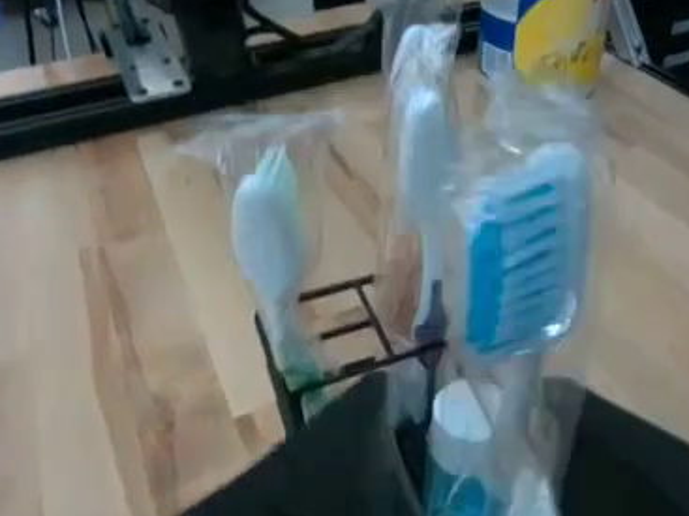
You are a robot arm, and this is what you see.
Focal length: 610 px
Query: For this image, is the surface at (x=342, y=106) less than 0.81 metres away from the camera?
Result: yep
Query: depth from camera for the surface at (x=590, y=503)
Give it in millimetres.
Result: The surface at (x=590, y=503) sits about 77 millimetres away.
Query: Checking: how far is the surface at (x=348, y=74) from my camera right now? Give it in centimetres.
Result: That's 57.3 centimetres.
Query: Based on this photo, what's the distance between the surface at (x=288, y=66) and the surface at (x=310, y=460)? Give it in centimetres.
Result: Straight line: 51.8 centimetres.
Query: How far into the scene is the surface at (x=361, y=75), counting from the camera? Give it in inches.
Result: It's roughly 22.9 inches from the lens.
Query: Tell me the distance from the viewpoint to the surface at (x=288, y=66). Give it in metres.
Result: 0.551 metres from the camera.
